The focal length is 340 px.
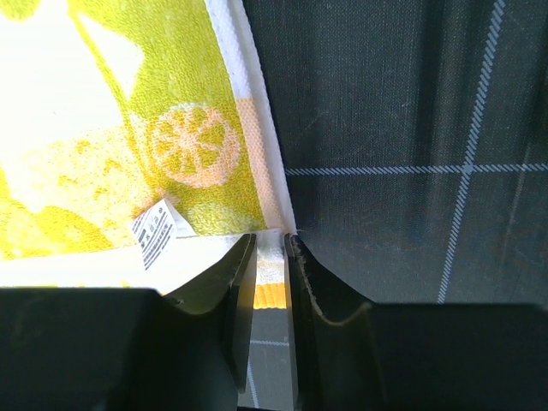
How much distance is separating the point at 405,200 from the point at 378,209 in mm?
11

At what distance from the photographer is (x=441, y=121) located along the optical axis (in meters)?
0.119

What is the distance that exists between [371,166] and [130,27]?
0.329ft

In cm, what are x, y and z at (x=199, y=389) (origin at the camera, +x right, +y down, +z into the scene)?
(-1.3, 3.2, 5.8)

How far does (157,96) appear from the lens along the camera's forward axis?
0.410 ft

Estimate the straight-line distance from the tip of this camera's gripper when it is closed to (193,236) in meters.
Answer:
0.036

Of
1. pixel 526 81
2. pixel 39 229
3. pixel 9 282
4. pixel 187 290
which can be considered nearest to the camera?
pixel 187 290

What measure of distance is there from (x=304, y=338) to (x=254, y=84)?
90 millimetres

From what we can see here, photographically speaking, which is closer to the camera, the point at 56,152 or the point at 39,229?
the point at 56,152

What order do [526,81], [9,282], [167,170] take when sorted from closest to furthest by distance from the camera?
[526,81]
[167,170]
[9,282]

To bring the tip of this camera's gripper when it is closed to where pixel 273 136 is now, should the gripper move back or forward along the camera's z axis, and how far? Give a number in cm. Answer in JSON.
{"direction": "back", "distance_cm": 1.9}

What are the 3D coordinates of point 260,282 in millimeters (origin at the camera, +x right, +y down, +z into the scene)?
(-7, 39, 167)

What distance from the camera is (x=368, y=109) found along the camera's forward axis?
122 millimetres

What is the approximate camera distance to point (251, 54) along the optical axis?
0.117m

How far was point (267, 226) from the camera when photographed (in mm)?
150

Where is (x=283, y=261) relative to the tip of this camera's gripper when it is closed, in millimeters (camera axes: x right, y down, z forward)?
(7, 8, 8)

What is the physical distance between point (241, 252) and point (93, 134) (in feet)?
0.263

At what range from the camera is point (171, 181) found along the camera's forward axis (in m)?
0.144

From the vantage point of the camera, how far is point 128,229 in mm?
161

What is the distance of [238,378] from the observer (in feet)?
0.290

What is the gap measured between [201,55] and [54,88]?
2.50 inches

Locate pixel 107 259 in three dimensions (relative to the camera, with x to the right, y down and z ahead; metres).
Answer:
(-0.088, 0.029, 0.174)

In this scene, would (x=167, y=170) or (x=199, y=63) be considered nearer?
(x=199, y=63)

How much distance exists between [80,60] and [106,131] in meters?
0.027

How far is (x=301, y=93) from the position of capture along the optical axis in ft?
0.405

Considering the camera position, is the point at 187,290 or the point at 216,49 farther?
the point at 216,49

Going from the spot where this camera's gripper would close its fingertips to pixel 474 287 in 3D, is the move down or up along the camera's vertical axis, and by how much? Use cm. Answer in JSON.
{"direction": "down", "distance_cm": 1.9}
